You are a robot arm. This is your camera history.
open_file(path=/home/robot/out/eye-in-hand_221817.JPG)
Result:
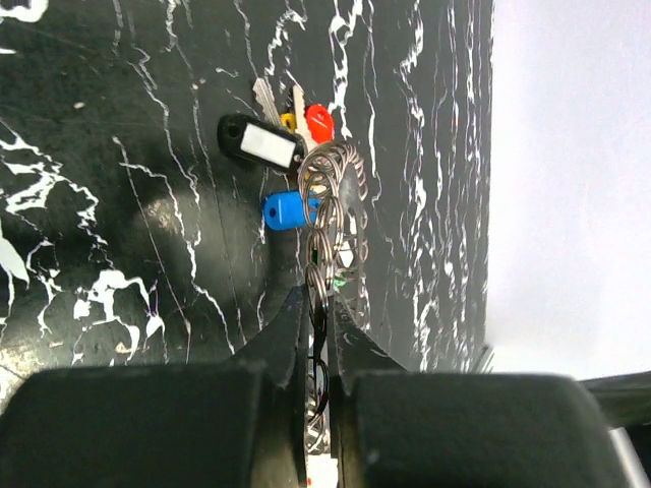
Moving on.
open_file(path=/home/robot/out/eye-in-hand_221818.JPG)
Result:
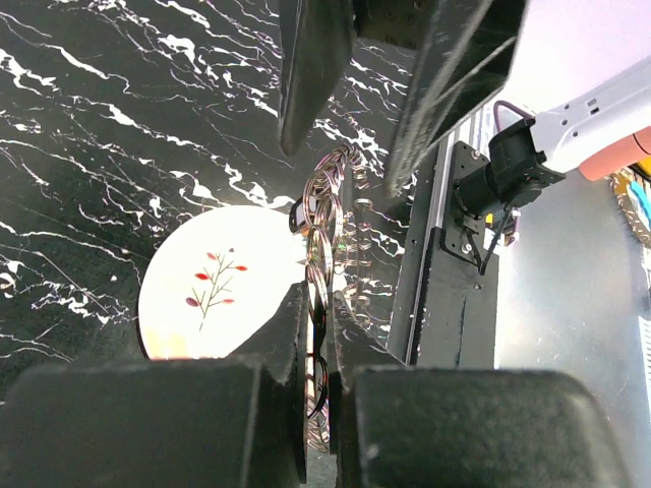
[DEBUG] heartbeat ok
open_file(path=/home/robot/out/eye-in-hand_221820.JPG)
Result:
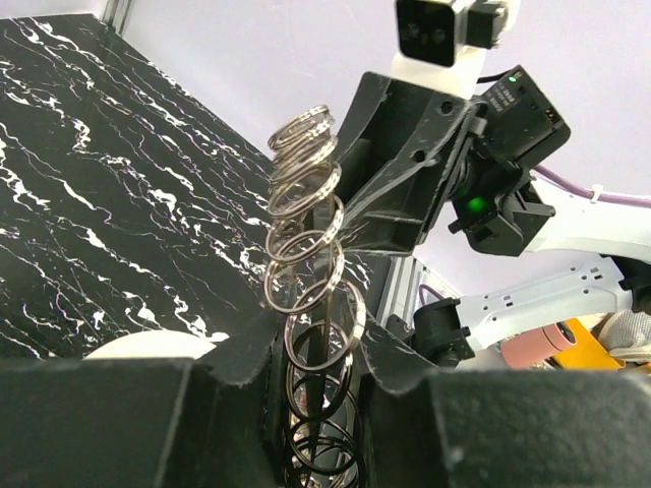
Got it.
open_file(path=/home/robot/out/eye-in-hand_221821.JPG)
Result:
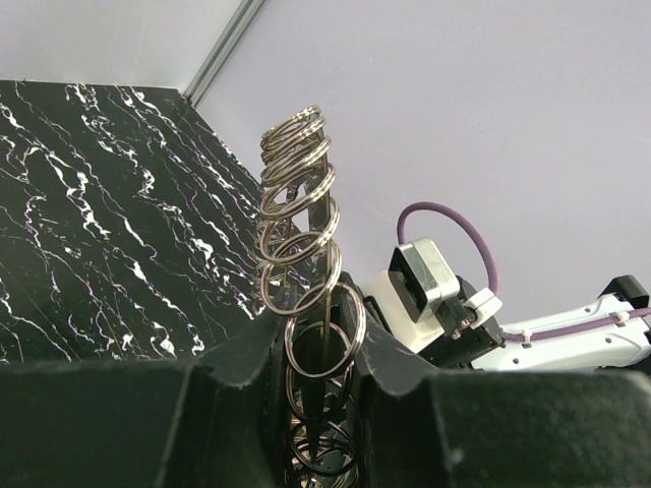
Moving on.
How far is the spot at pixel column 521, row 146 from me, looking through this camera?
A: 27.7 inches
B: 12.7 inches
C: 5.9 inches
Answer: A
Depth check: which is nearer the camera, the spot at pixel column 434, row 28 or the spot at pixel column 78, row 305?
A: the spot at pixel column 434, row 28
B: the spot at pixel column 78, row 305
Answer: B
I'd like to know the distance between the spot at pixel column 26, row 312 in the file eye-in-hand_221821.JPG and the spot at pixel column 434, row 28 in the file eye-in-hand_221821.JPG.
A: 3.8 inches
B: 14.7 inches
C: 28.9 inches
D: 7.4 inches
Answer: C
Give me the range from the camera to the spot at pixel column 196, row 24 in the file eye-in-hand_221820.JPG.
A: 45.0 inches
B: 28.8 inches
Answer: B
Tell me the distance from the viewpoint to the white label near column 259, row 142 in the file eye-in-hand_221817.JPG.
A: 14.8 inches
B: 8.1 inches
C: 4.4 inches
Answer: B
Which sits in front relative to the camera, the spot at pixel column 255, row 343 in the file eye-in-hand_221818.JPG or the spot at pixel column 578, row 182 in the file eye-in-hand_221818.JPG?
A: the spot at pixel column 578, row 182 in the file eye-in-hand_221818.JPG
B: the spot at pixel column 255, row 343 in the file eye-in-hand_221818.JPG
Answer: B
